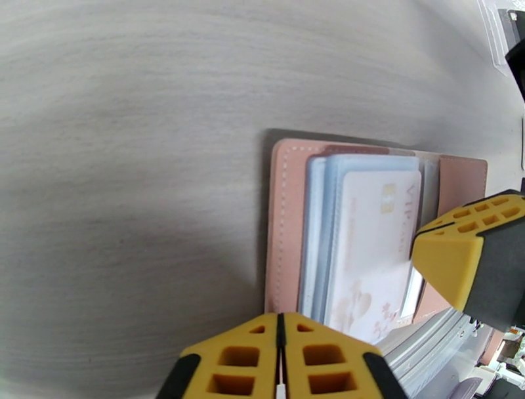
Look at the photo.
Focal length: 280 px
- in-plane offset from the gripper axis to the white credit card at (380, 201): 3.9 centimetres to the right, 3.5 centimetres up
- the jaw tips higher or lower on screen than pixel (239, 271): lower
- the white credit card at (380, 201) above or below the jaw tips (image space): above
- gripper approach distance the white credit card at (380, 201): 3.0 centimetres
